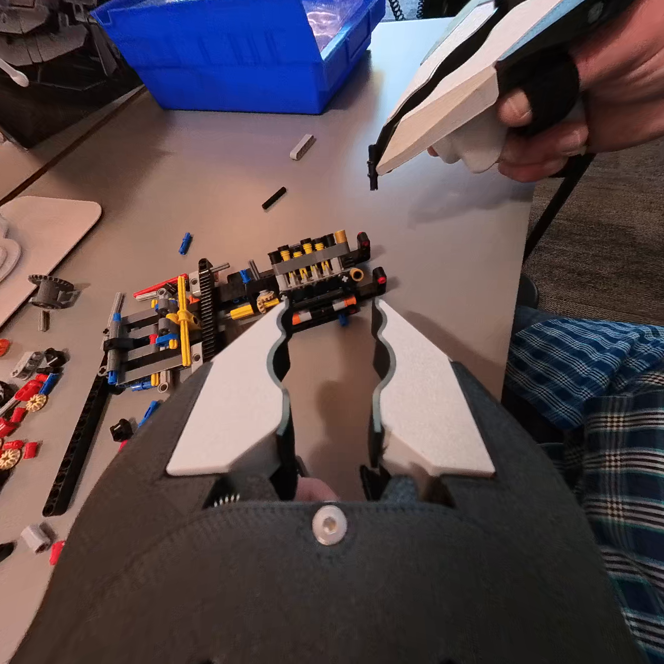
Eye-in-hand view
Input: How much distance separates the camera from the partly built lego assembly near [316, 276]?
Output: approximately 192 mm
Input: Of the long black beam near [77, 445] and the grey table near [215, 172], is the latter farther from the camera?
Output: yep
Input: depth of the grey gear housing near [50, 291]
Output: approximately 237 mm
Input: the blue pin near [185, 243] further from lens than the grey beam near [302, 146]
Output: nope
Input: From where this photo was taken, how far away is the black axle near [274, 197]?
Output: approximately 269 mm
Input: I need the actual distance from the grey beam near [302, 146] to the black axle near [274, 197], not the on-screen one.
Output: approximately 78 mm
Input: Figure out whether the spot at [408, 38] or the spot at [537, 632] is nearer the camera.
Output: the spot at [537, 632]
